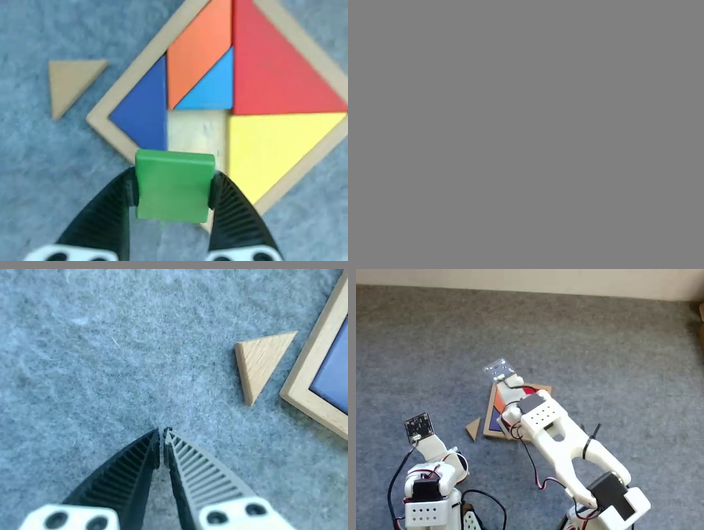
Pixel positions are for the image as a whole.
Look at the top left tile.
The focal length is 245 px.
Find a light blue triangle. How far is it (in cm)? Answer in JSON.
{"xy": [209, 90], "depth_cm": 14.0}
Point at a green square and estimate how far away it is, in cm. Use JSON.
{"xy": [174, 187], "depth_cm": 12.0}
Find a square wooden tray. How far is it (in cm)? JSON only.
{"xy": [124, 137], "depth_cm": 14.7}
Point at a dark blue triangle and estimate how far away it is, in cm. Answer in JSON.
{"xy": [142, 112], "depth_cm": 14.4}
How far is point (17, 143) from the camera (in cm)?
15.7
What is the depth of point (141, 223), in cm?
16.4
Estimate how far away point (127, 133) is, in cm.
14.6
